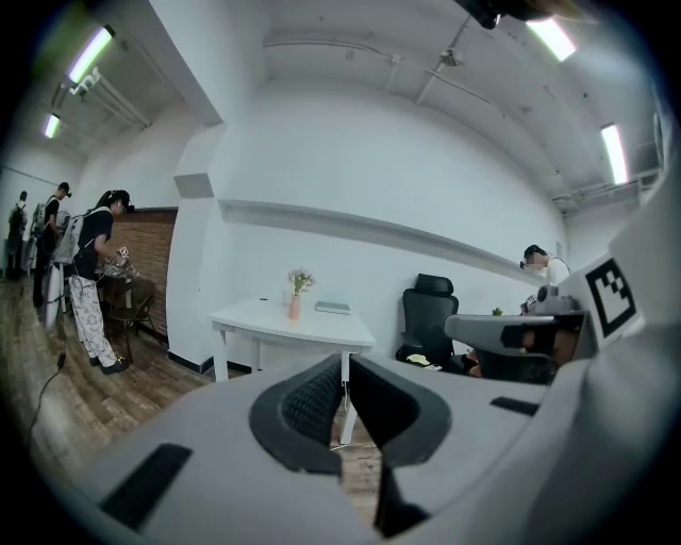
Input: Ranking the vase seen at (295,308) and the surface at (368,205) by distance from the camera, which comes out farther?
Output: surface at (368,205)
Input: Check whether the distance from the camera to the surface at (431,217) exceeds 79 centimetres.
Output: yes
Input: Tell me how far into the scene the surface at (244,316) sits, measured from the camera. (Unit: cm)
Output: 72.0
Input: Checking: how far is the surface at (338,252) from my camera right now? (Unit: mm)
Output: 1297
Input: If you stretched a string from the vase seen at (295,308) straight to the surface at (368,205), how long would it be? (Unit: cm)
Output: 89.0
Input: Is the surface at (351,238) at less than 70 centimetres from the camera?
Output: no
